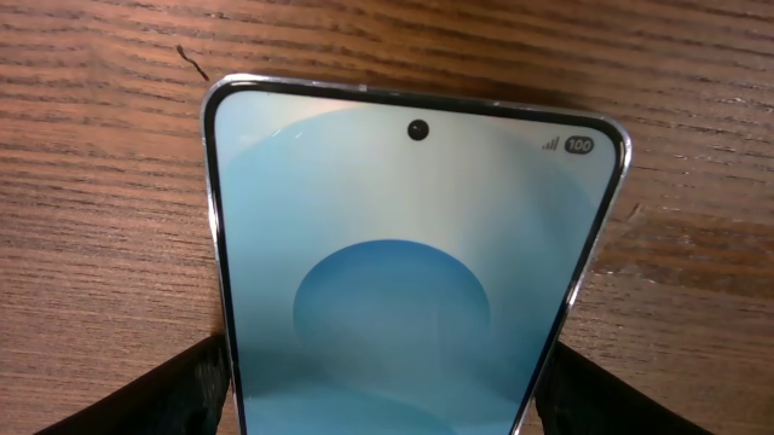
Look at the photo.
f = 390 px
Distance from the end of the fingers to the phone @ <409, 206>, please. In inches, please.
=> 1.7 inches.
